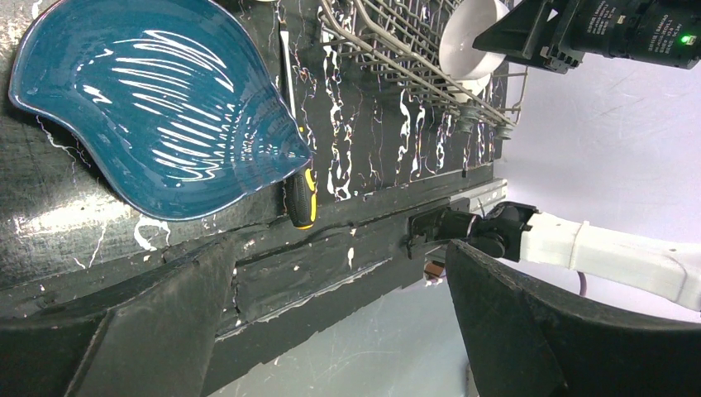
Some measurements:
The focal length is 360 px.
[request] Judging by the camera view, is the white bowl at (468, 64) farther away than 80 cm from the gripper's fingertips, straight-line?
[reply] no
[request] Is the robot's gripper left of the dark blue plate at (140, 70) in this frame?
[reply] no
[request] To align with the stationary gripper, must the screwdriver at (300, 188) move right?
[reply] yes
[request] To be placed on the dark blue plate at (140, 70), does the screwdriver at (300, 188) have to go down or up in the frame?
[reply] up
